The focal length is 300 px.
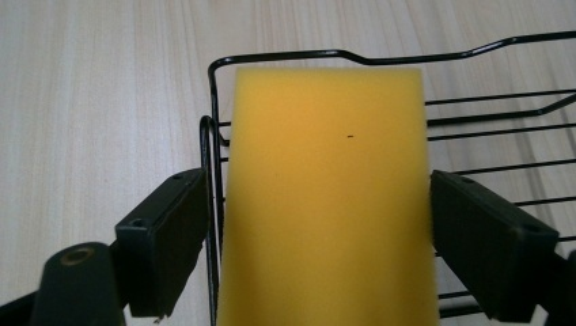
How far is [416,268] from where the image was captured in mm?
82

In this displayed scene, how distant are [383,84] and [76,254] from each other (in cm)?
8.7

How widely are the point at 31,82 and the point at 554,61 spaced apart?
332 millimetres

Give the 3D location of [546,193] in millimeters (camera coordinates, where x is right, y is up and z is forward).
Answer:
(154, -18, 174)

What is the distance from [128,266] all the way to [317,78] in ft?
0.221

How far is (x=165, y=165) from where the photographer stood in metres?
0.170

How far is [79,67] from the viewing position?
0.597 ft

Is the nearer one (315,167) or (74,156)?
(315,167)

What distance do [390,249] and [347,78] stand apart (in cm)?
5.0

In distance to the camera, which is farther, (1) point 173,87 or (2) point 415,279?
(1) point 173,87

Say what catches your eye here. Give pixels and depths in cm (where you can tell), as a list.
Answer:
- sponge [326, 197]: 8.4 cm
- rack wire [213, 169]

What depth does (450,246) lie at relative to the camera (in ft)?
0.268

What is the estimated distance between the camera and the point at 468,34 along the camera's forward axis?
195 mm

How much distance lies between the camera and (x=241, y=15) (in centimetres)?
19.3

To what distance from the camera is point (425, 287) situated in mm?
81

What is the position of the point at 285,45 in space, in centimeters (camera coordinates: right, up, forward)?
(-0.1, 7.5, 18.9)

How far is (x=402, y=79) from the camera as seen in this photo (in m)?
0.086
